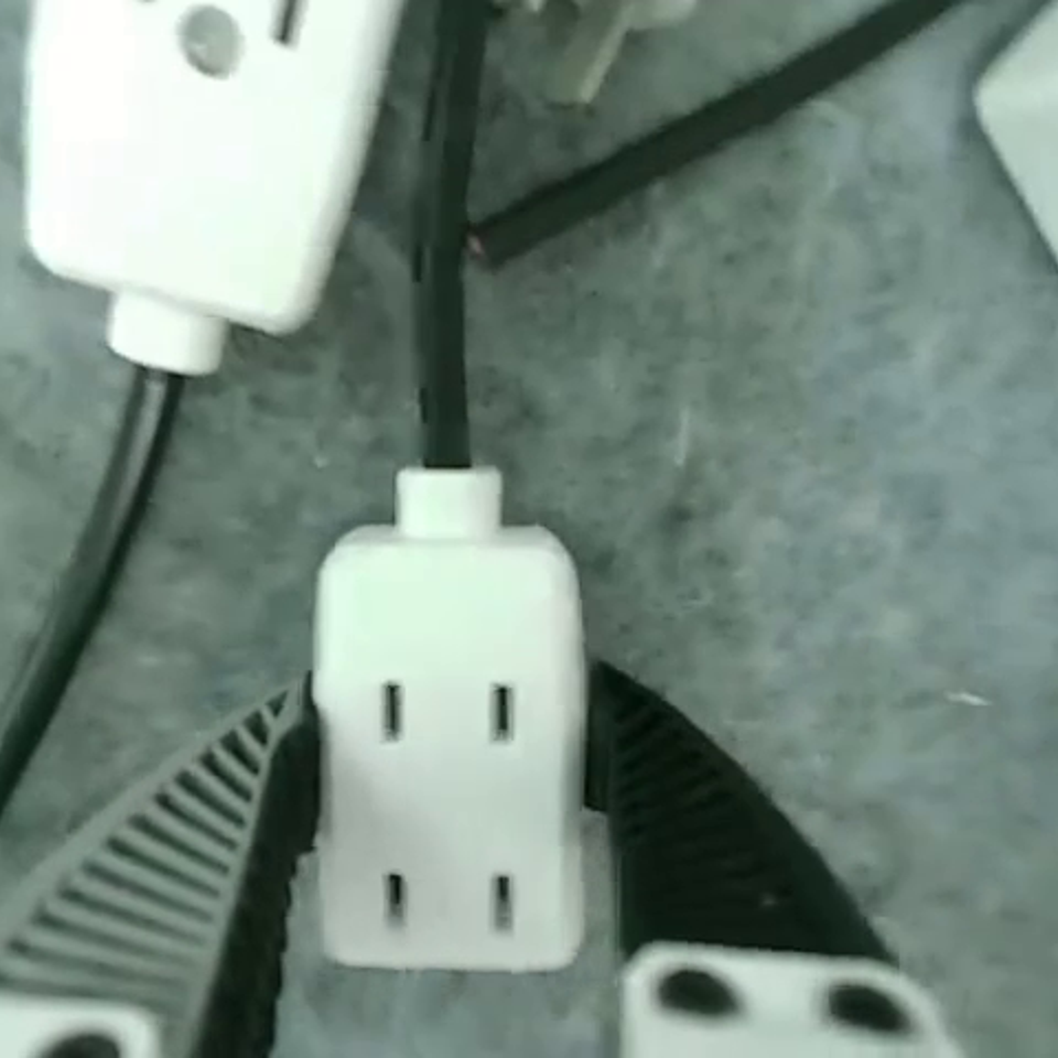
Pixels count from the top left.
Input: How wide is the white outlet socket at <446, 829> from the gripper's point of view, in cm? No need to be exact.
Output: 3 cm
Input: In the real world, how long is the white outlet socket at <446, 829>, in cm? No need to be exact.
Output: 5 cm
